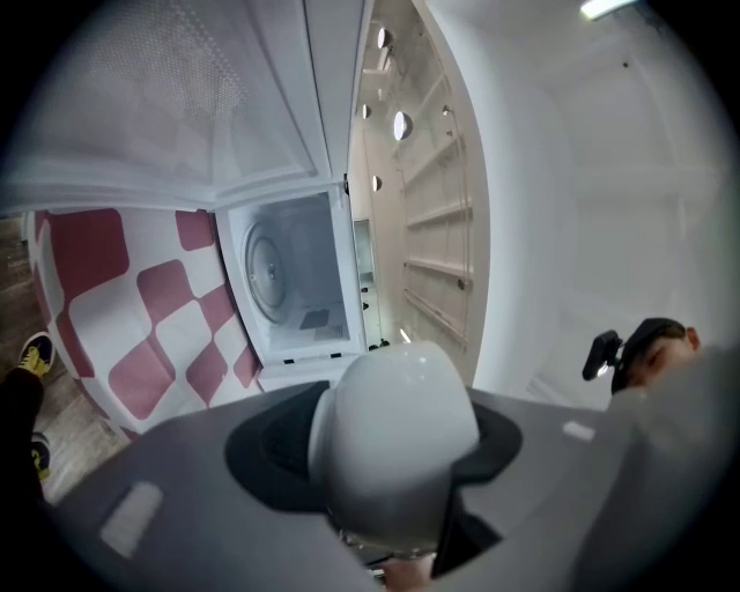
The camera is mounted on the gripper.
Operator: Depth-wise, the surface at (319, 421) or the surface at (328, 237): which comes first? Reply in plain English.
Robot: Closer: the surface at (319, 421)
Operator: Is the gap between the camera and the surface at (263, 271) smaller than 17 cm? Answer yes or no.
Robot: no
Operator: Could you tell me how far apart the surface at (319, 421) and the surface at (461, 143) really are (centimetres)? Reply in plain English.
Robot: About 369.9 cm.
